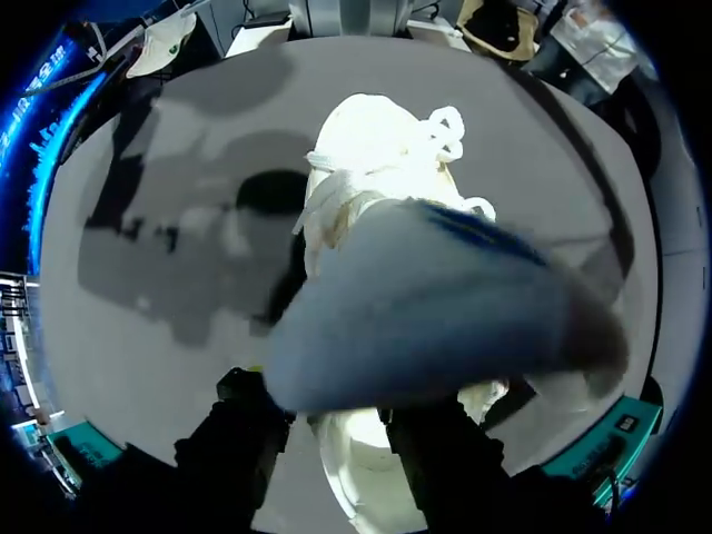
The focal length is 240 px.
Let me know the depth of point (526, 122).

Approx. 0.192 m.

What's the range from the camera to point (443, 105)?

Approx. 0.191 m.

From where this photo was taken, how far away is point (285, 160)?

Approx. 0.183 m.

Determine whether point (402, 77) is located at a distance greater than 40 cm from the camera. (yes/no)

No.

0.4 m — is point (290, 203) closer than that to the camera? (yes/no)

Yes.

